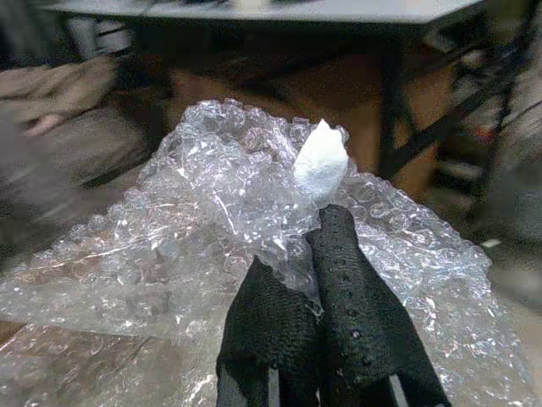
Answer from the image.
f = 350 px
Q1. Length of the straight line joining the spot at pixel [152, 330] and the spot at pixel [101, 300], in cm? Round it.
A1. roughly 2 cm

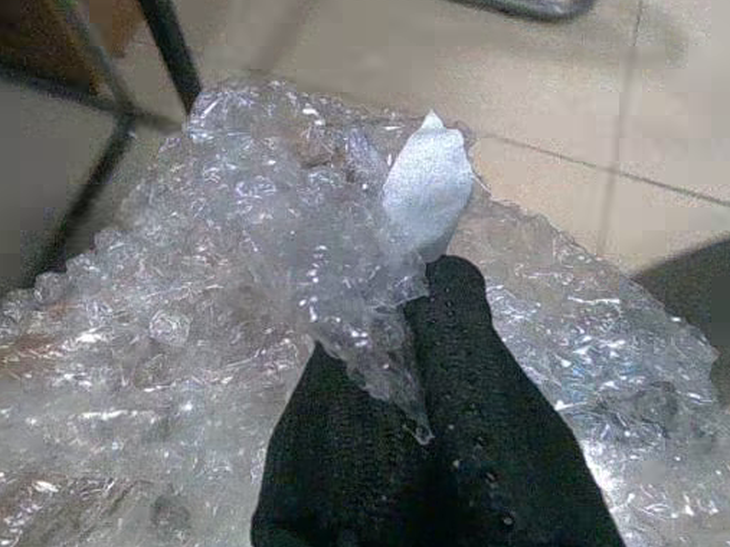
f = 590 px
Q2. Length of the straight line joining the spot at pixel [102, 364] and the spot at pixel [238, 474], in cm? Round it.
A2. roughly 3 cm

